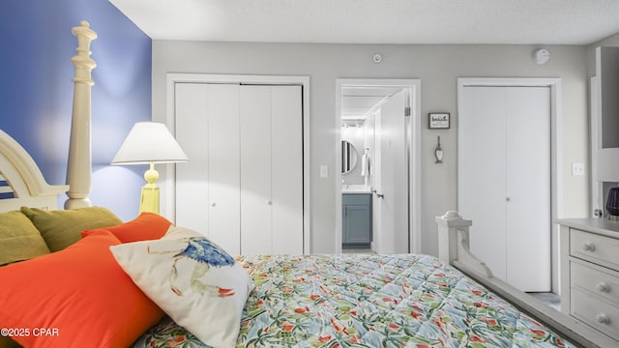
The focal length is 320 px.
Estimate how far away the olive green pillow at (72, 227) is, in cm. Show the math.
Endpoints: (32, 222), (122, 222)
Actual size ≈ 34.8 cm
Apparent size = 122 - 32 = 90 px
Depth = focal length * actual size / apparent size = 320 * 34.8 / 90 = 123.7 cm
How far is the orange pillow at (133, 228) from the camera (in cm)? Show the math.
Endpoints: (81, 234), (172, 223)
Actual size ≈ 38.3 cm
Apparent size = sqrt((172 - 81)^2 + (234 - 223)^2) = 92 px
Depth = focal length * actual size / apparent size = 320 * 38.3 / 92 = 133.2 cm
